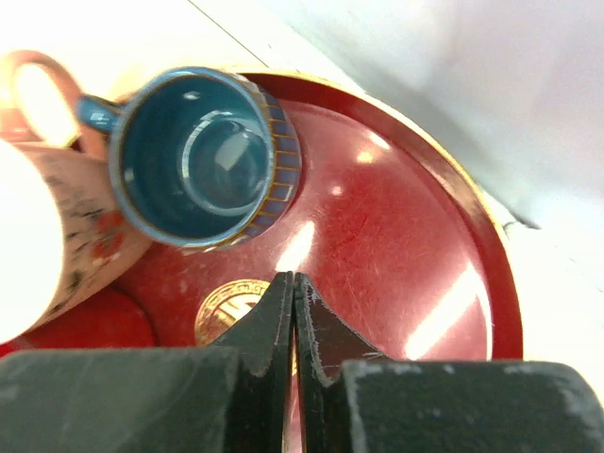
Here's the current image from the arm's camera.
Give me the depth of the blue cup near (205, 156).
22.5 centimetres
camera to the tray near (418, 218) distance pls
22.7 centimetres
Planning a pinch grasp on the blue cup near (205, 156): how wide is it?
8.4 centimetres
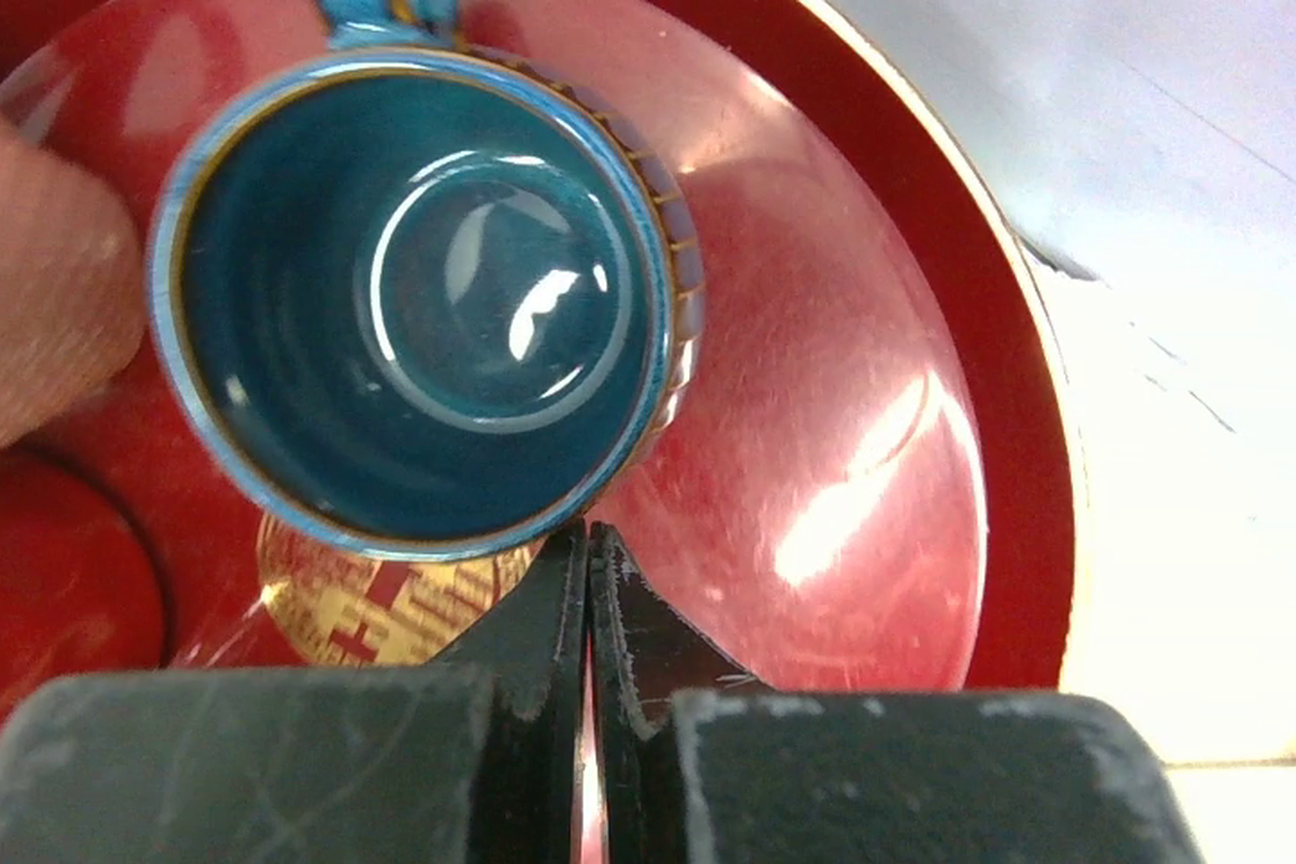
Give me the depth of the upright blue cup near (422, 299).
15.1 centimetres
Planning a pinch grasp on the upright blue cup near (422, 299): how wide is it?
7.8 centimetres
